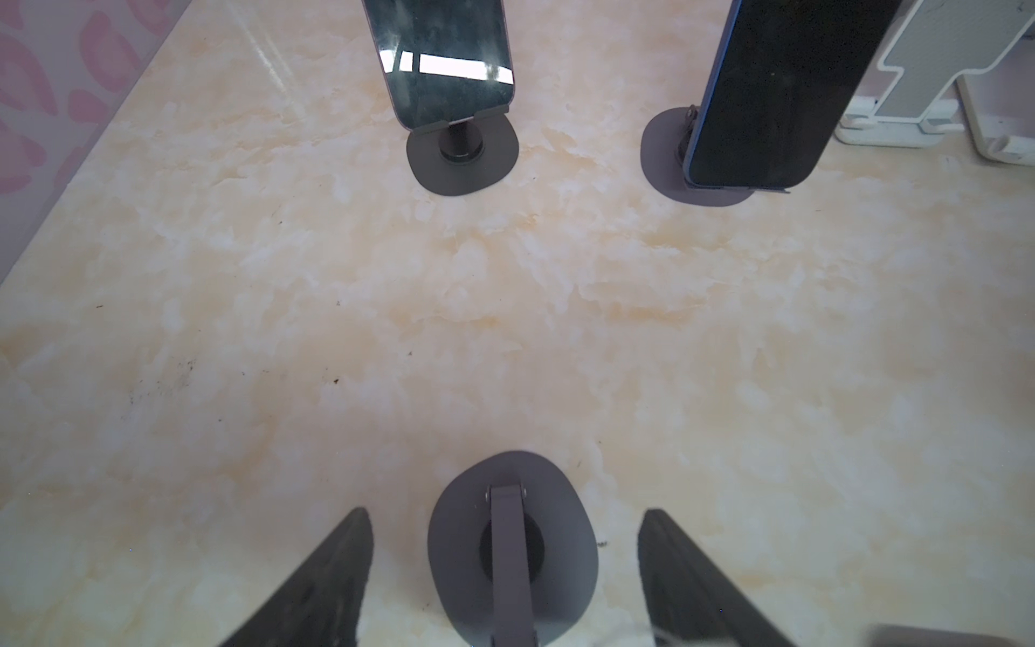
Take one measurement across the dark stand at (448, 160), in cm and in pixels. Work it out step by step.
Physical size ≈ 8.2 cm
Edges: (411, 169), (519, 146)
Size in the image = sqrt((519 - 411)^2 + (169 - 146)^2) = 110 px
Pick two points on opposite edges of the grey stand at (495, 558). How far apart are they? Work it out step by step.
Physical size ≈ 8.3 cm
Edges: (433, 580), (590, 525)
Size in the image = sqrt((590 - 433)^2 + (580 - 525)^2) = 166 px
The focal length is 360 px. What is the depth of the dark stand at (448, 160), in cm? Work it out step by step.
Distance = focal length * physical size / size in the image = 360 * 8.2 / 110 = 26.8 cm
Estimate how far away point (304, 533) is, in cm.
19.3
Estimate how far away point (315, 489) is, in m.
0.200
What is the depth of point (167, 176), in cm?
28.3
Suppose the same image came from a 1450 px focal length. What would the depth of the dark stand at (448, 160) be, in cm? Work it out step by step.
Distance = focal length * physical size / size in the image = 1450 * 8.2 / 110 = 108.1 cm
